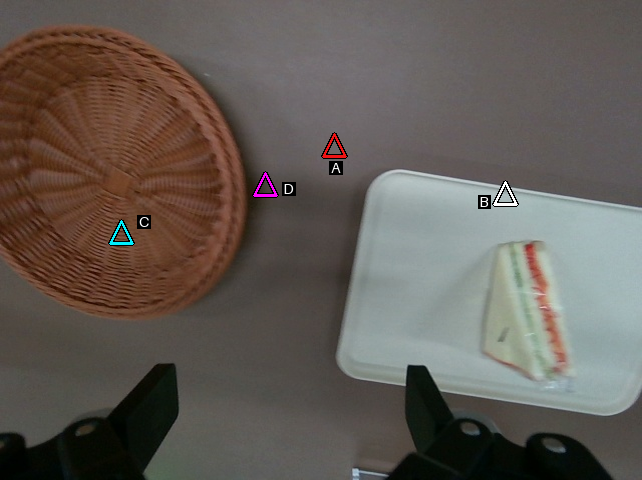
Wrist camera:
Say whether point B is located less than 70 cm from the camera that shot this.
Yep
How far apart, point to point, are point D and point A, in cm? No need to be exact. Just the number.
9
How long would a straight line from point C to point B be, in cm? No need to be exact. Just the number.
43
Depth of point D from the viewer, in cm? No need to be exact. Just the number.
43
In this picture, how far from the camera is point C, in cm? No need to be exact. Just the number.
44
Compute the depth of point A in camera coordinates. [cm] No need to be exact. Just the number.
41
